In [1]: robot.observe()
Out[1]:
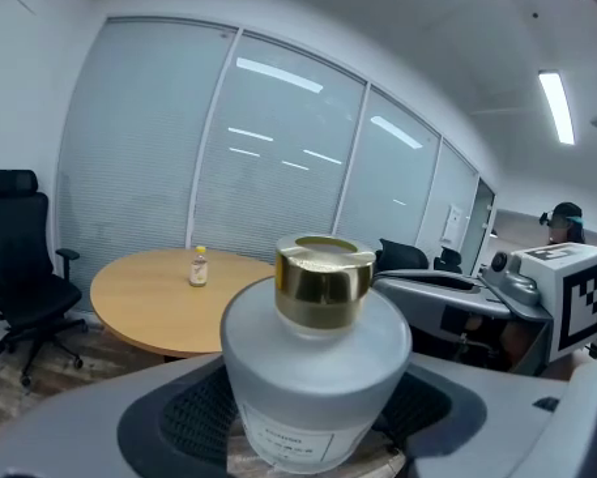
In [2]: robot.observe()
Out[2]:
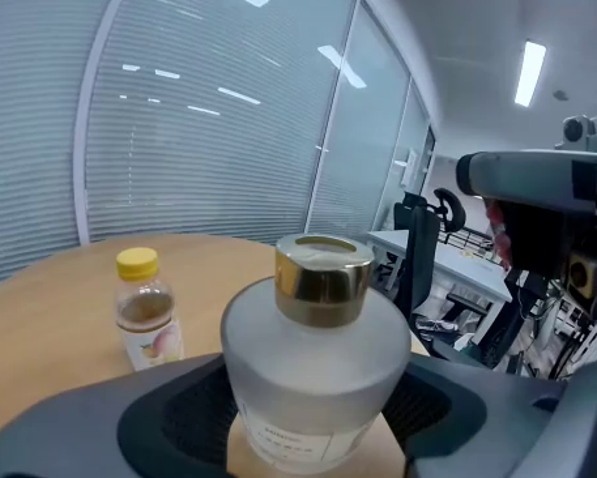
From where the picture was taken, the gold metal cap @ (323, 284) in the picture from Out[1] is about 0.044 m away.
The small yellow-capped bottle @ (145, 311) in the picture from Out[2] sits 0.161 m from the camera.
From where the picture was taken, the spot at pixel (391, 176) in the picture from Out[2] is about 1.989 m away.
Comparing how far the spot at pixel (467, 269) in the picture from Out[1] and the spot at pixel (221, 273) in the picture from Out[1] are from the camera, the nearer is the spot at pixel (221, 273) in the picture from Out[1].
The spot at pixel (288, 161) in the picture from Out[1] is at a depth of 1.399 m.
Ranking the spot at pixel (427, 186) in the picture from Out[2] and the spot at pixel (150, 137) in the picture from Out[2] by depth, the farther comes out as the spot at pixel (427, 186) in the picture from Out[2].
